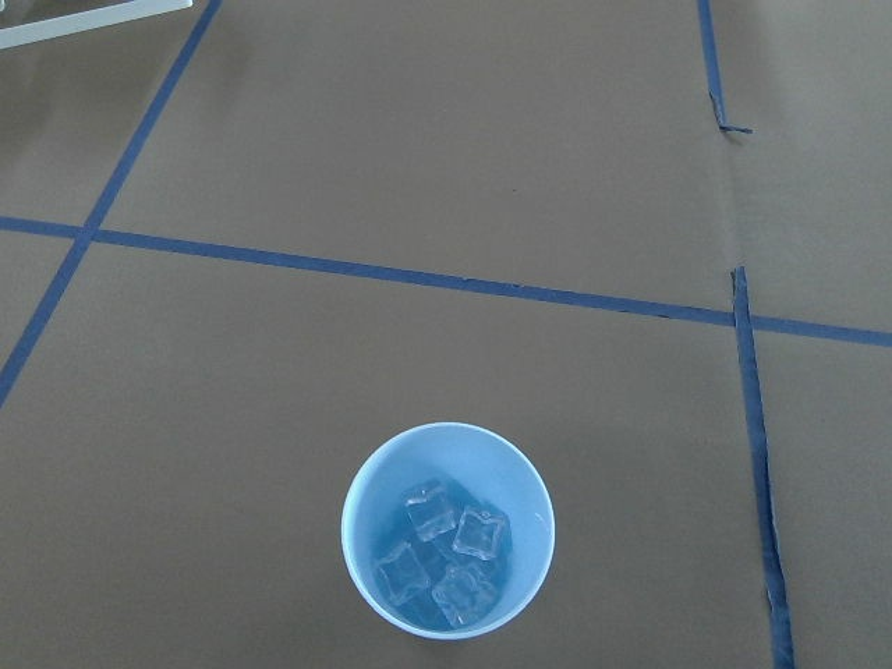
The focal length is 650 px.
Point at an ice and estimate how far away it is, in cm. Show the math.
Position in the image: (481, 528)
Opposite edges: (473, 555), (486, 510)
Size in pixels = √((486 − 473)² + (555 − 510)²) = 47 px
Actual size ≈ 2.0 cm
Depth = focal length × actual size / size in pixels = 650 × 2.0 / 47 = 27.7 cm
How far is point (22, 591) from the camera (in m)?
0.295
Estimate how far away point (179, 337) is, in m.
0.366
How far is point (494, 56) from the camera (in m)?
0.503
